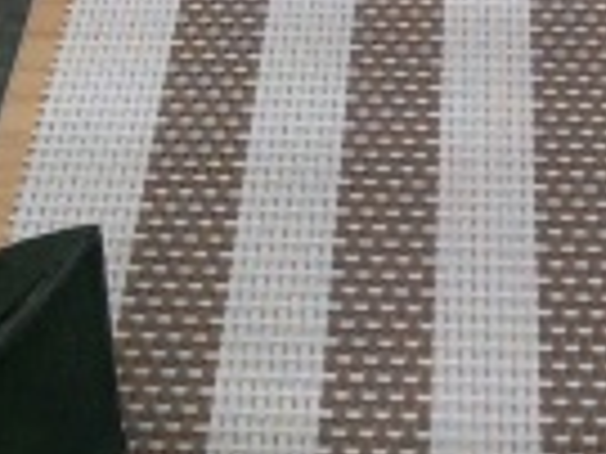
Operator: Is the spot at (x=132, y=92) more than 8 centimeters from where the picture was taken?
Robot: yep
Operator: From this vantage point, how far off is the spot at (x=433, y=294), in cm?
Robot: 10.6 centimeters
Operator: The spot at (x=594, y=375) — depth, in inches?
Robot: 3.9 inches
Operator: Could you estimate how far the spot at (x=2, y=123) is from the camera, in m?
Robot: 0.125 meters
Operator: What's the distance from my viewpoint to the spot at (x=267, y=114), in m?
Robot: 0.120 meters
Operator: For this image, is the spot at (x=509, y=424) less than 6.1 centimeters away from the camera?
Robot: nope
